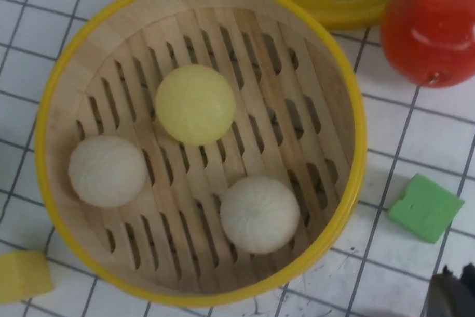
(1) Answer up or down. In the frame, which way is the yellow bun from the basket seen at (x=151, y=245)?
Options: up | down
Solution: up
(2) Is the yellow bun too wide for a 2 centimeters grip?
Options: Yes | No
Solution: Yes
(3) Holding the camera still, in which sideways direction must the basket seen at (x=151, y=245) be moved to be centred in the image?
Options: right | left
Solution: right
